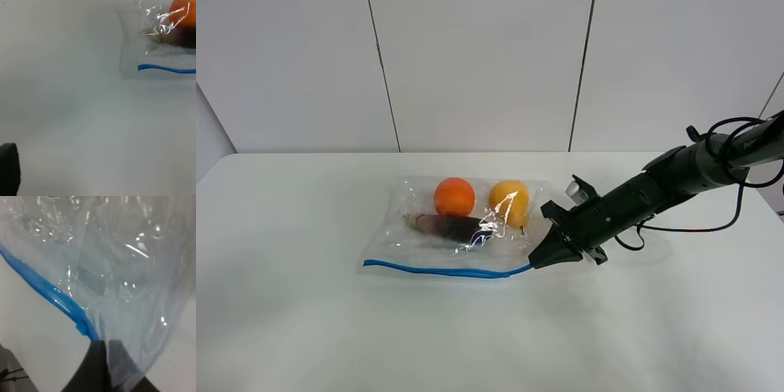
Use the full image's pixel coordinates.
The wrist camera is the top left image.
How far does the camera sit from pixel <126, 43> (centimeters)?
43.7 centimeters
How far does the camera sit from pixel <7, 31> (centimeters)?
43.8 centimeters
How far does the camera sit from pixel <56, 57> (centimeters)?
41.7 centimeters
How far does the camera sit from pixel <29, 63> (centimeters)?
41.1 centimeters
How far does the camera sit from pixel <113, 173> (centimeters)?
33.8 centimeters
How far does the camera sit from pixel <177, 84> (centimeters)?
41.0 centimeters
